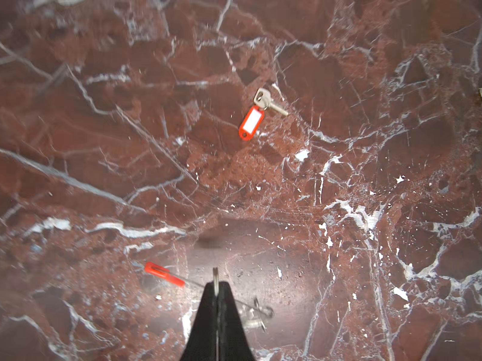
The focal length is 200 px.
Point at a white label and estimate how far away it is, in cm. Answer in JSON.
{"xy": [255, 115], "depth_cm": 28.3}
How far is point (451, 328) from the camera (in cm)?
30.7
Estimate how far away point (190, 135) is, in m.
0.276
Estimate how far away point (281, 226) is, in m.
0.285
